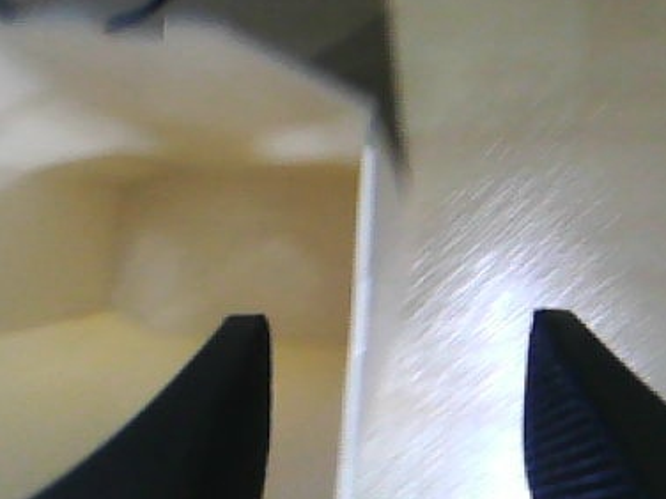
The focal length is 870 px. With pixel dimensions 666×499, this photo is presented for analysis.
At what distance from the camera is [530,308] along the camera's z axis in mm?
754

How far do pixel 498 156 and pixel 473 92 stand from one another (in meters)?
0.061

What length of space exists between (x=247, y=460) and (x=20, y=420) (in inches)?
17.60

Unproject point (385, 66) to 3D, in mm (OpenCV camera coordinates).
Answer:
(47, -165, 778)

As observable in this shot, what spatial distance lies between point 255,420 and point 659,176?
0.696m

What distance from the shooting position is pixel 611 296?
0.742 metres

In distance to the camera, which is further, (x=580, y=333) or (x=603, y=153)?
(x=603, y=153)

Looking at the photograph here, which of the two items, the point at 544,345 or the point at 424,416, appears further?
the point at 424,416

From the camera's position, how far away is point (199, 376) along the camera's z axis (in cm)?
10.1

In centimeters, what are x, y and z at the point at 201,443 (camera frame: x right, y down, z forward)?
(-1.2, 1.8, 8.8)

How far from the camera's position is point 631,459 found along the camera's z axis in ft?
0.266

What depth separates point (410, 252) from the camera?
0.768 m

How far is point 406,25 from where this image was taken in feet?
2.552

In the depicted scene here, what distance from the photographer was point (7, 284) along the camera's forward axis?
622mm

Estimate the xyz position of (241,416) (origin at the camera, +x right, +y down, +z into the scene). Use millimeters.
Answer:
(-10, 18, 102)

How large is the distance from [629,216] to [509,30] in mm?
195

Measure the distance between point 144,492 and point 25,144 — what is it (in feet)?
1.612

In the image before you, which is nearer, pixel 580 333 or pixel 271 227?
pixel 580 333

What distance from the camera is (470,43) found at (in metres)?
0.766

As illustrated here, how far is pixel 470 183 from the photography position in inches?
30.11

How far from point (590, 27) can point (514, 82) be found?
83 mm
